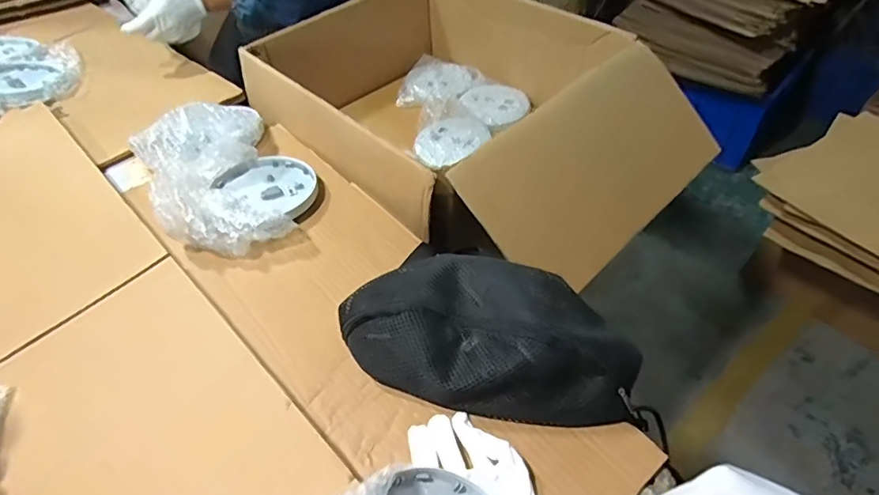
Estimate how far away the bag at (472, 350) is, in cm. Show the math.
Opposite edges: (339, 307), (640, 367)
True size ≈ 29.2 cm
Size in the image = √((640 - 339)² + (367 - 307)²) = 307 px
Focal length ≈ 510 px
Depth = focal length · true size / size in the image = 510 · 29.2 / 307 = 48.5 cm
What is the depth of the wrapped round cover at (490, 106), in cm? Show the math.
Opposite edges: (459, 101), (530, 101)
True size ≈ 13.6 cm
Size in the image = 530 - 459 = 71 px
Depth = focal length · true size / size in the image = 510 · 13.6 / 71 = 97.7 cm
